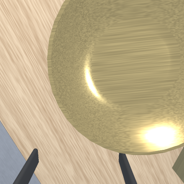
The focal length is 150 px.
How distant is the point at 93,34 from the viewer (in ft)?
0.46

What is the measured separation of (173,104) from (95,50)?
9.6 cm

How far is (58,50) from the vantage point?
0.400ft

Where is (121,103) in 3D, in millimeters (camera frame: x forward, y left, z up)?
(157, -31, -12)

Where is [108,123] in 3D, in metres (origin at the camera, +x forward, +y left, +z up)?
(0.147, -0.016, -0.032)

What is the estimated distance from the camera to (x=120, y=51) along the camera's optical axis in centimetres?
14.6

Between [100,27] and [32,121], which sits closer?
[100,27]

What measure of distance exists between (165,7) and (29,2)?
0.13 metres

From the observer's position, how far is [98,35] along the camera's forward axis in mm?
142

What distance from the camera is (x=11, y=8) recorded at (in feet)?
0.46

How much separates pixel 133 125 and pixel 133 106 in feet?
0.07

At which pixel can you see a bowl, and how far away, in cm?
[133, 71], 15.0 cm

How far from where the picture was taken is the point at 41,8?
0.14m

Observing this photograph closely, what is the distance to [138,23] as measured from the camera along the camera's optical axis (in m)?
0.14

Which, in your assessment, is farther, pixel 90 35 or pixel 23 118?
pixel 23 118

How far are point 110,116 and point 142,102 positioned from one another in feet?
0.12

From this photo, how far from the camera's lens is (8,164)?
2.781 feet
